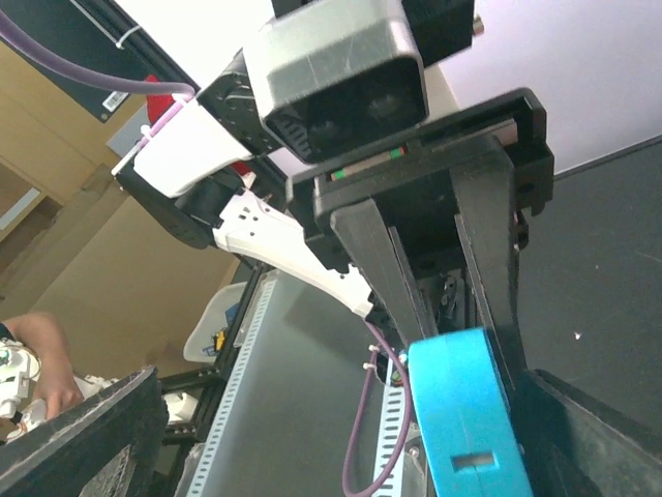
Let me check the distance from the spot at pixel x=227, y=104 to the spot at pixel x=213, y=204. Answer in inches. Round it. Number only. 8
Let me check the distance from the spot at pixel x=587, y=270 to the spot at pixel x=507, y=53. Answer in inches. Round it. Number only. 12
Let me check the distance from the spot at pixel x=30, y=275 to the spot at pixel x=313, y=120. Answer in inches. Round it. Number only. 145
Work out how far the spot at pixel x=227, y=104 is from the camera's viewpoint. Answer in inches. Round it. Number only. 10
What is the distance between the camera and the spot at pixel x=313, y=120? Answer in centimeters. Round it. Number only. 11
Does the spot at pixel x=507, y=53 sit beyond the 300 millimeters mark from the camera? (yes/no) Yes
